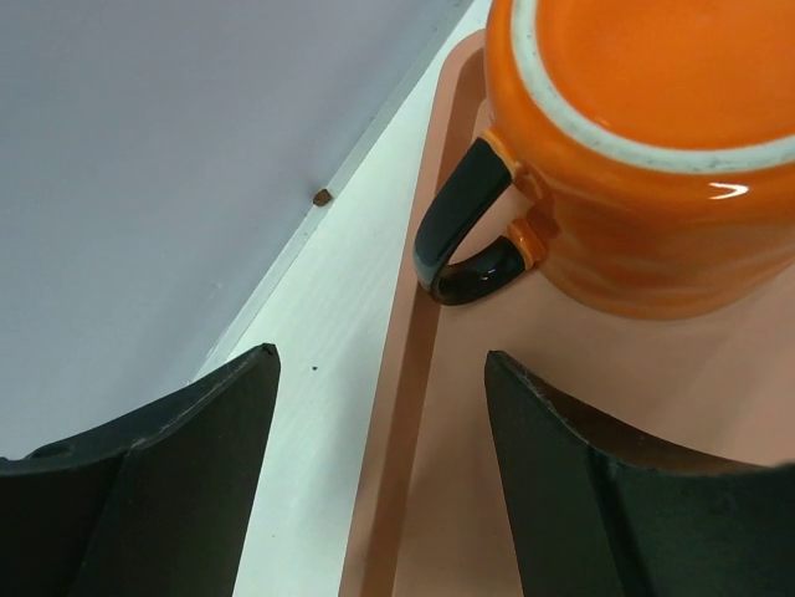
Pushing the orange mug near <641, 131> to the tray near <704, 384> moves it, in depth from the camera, farther
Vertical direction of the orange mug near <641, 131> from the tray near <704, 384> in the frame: up
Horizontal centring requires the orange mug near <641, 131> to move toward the left.
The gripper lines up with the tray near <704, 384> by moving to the right.
